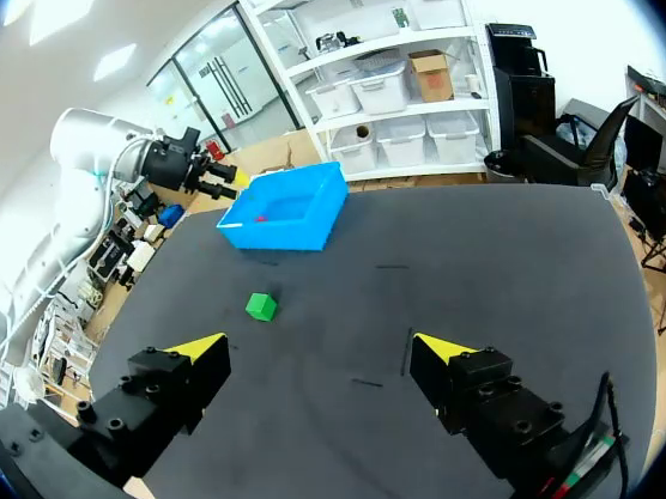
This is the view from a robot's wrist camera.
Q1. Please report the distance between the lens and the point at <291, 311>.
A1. 35.5 centimetres

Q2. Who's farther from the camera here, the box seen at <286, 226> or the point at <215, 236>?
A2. The point at <215, 236>

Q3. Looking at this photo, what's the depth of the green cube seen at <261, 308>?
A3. 34.3 centimetres

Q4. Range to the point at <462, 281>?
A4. 28.2 centimetres

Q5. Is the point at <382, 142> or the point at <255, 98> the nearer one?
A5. The point at <382, 142>

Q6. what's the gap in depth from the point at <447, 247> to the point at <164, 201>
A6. 274.2 centimetres

